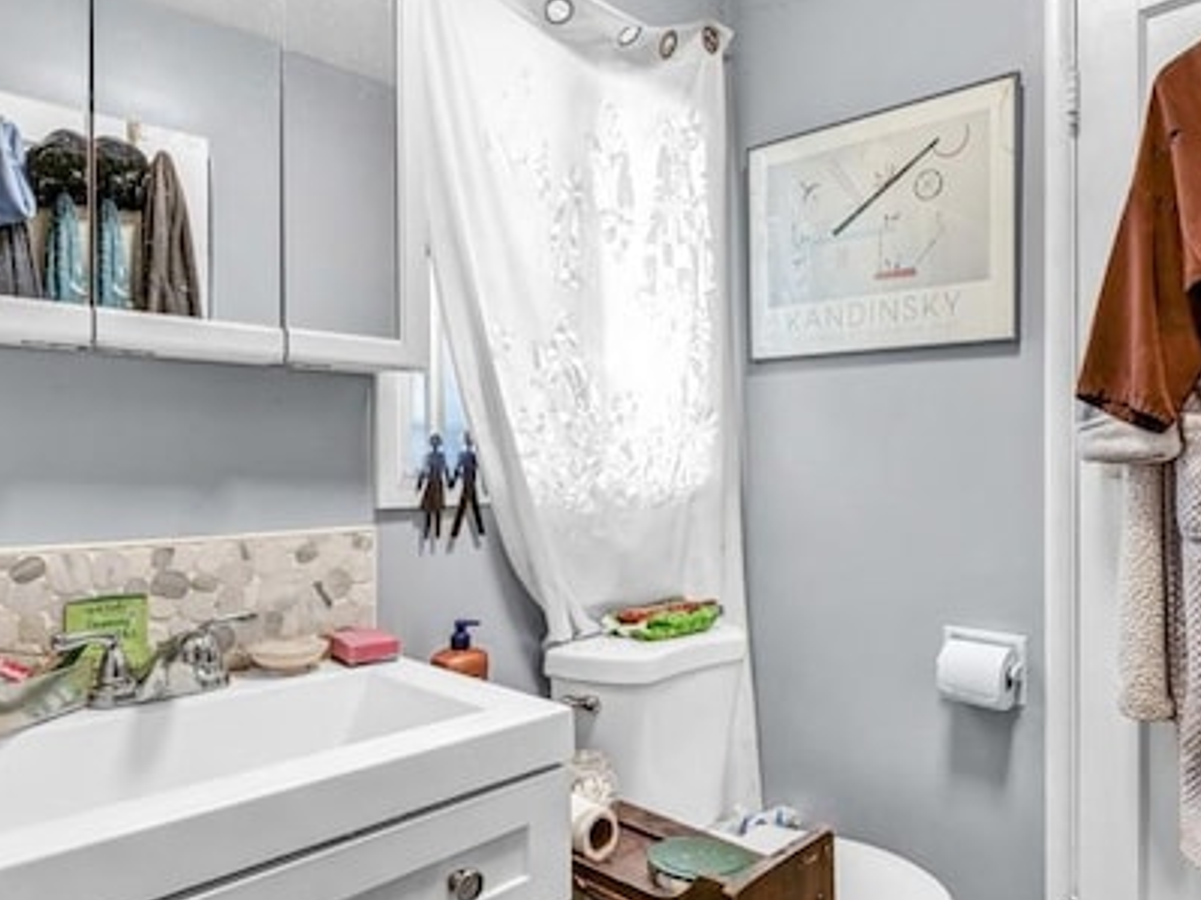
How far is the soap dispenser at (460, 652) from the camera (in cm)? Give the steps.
Edges: (471, 618), (471, 678)
Real size: about 9.9 cm
Size in the image = 678 - 618 = 60 px
Focal length: about 880 px
Depth = focal length * real size / size in the image = 880 * 9.9 / 60 = 145.2 cm
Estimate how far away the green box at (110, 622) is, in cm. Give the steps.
Edges: (62, 629), (149, 629)
Real size: about 11.7 cm
Size in the image = 149 - 62 = 87 px
Depth = focal length * real size / size in the image = 880 * 11.7 / 87 = 118.3 cm
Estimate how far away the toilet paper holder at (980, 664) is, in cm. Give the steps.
Edges: (935, 668), (1026, 668)
Real size: about 17.0 cm
Size in the image = 1026 - 935 = 91 px
Depth = focal length * real size / size in the image = 880 * 17.0 / 91 = 164.4 cm
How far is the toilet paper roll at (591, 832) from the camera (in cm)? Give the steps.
Edges: (592, 799), (592, 861)
Real size: about 8.8 cm
Size in the image = 861 - 799 = 62 px
Depth = focal length * real size / size in the image = 880 * 8.8 / 62 = 124.9 cm
